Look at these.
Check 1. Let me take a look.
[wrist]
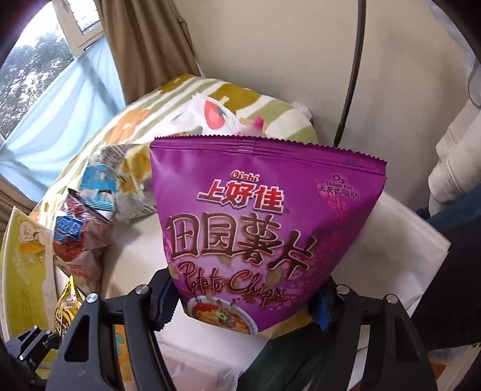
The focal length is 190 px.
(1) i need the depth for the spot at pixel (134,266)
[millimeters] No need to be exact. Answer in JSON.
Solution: {"value_mm": 173}
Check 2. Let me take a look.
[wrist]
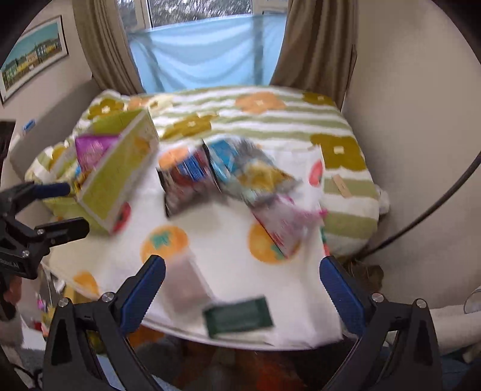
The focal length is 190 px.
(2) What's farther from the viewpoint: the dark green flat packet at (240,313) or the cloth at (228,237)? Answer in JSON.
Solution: {"value": "cloth"}
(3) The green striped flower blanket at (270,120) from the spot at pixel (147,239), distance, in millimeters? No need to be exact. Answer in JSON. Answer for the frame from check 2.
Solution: {"value_mm": 770}
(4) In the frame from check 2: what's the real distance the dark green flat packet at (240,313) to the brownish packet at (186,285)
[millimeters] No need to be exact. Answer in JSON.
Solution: {"value_mm": 86}
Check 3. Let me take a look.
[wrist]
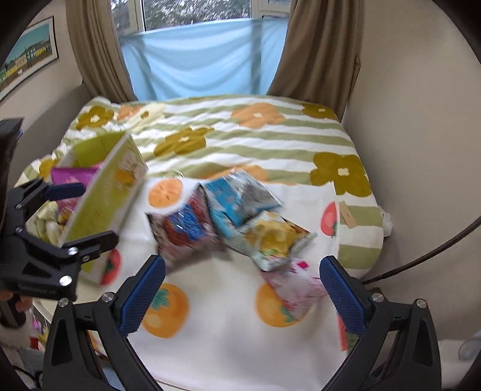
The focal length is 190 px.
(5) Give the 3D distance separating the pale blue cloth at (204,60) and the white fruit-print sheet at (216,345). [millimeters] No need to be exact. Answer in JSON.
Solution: {"value_mm": 1549}
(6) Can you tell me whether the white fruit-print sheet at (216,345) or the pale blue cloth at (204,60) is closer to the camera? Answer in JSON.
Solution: {"value": "white fruit-print sheet"}
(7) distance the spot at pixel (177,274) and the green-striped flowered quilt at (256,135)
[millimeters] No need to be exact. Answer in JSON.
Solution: {"value_mm": 696}
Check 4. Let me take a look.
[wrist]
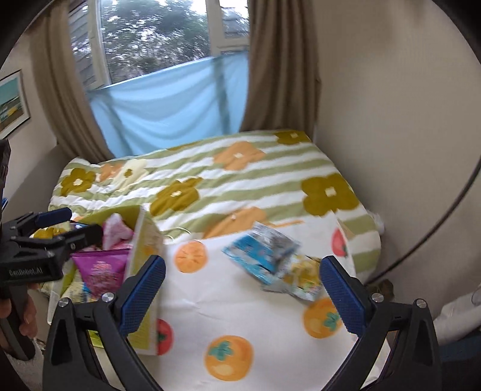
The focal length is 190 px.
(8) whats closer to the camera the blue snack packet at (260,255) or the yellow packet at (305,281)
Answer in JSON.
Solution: {"value": "yellow packet"}
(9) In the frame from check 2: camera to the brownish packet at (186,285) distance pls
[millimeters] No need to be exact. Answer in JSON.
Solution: {"value_mm": 237}
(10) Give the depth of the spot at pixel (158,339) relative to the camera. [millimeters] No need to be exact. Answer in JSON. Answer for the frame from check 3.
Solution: {"value_mm": 210}
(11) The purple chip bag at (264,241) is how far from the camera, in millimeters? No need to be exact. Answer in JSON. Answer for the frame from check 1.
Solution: {"value_mm": 73}
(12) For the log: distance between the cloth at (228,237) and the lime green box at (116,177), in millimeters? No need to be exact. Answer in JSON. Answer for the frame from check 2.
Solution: {"value_mm": 257}
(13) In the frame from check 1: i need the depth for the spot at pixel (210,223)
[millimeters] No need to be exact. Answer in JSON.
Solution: {"value_mm": 79}
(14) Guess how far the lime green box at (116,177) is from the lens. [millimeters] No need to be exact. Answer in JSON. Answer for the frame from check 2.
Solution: {"value_mm": 313}
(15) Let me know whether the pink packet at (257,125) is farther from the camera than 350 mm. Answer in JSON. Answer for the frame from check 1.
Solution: {"value": false}
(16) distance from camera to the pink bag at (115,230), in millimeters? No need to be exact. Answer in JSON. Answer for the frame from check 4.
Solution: {"value_mm": 324}
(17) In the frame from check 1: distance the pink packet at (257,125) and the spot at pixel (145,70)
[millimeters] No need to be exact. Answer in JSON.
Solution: {"value_mm": 1259}
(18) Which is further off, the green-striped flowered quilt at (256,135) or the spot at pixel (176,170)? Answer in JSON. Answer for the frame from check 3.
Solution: {"value": "green-striped flowered quilt at (256,135)"}
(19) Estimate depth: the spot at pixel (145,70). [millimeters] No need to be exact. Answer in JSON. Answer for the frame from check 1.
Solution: {"value_mm": 848}
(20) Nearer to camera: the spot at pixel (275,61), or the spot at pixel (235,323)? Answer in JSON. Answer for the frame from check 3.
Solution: {"value": "spot at pixel (235,323)"}
